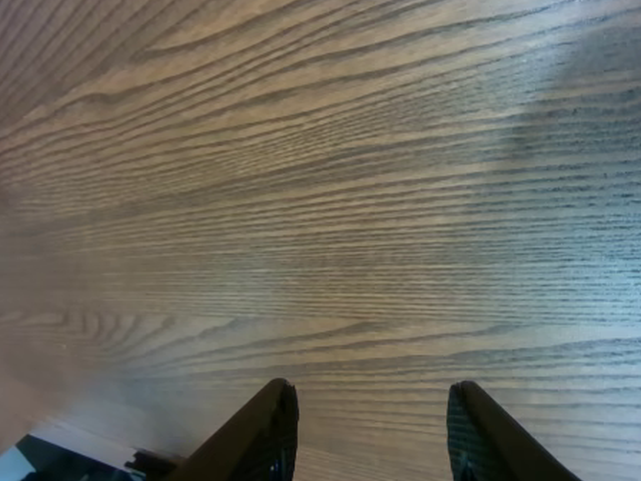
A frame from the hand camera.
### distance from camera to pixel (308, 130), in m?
Estimated at 0.21 metres.

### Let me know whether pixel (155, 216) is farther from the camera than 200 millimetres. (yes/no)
yes

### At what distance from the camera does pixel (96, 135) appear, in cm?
I'd estimate 30 centimetres.

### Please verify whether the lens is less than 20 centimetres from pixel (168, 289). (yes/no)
no

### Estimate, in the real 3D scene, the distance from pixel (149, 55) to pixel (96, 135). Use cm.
Roughly 8 centimetres in a straight line.

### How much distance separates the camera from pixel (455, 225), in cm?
It's roughly 19 centimetres from the lens.

